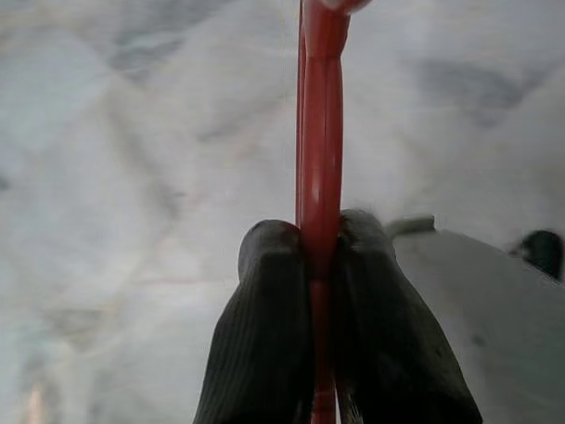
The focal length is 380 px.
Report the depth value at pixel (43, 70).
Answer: 77.1 centimetres.
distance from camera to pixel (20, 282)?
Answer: 78.5 centimetres.
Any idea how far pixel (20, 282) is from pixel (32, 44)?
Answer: 49.8 centimetres.
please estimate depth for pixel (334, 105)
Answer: 7.4 centimetres.
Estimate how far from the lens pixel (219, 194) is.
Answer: 62.9 centimetres.
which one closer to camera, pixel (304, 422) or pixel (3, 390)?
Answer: Pixel (304, 422).
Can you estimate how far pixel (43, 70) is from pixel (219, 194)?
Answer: 49.1 centimetres.
